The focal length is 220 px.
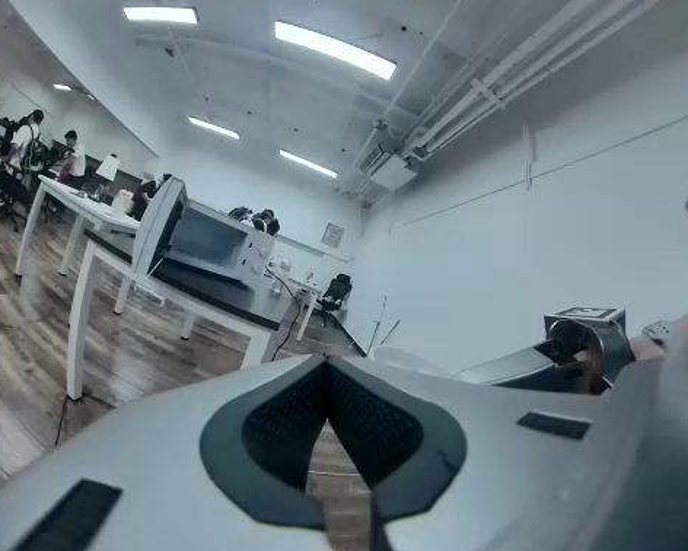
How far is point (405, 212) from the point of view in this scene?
3403 millimetres

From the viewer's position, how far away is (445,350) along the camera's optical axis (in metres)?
1.827

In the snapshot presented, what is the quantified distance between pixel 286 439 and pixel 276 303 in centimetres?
79.3

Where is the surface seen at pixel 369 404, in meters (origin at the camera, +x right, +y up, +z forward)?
(0.010, -0.049, 0.080)

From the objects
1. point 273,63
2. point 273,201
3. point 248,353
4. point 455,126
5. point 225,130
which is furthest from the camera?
point 273,201

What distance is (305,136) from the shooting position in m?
3.721

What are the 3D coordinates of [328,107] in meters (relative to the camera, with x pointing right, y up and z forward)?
(-0.211, 2.590, 2.814)

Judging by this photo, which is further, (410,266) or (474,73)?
(410,266)

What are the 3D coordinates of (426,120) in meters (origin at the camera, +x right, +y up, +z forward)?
(1.079, 1.929, 2.304)

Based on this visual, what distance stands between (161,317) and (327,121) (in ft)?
11.898

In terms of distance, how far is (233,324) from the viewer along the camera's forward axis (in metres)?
0.580

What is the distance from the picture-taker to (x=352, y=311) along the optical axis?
4.099 meters

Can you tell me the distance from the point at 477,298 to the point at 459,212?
1.027 metres

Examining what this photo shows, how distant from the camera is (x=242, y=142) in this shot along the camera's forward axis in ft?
14.288

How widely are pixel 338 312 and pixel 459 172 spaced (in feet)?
10.990

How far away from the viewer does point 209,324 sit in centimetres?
198.8

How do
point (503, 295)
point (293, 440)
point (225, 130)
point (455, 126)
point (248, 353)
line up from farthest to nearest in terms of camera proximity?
point (225, 130) > point (455, 126) > point (503, 295) > point (248, 353) > point (293, 440)

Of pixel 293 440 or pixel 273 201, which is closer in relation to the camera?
pixel 293 440

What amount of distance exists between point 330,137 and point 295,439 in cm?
435.7

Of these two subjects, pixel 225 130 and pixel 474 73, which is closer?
pixel 474 73

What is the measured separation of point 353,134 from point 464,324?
131.36 inches

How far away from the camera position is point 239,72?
2366 mm

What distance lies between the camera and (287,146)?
13.806 feet
